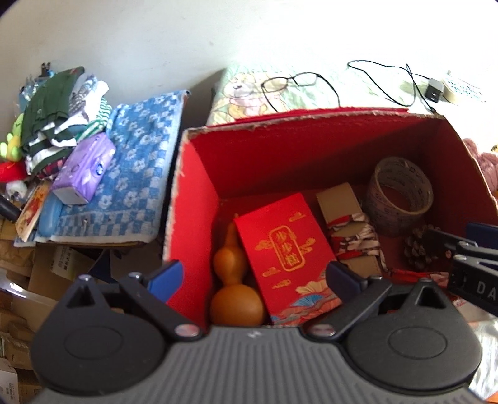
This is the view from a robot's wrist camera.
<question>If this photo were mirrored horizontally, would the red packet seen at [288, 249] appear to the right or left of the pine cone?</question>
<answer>right</answer>
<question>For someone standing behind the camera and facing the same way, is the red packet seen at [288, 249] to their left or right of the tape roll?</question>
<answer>left</answer>
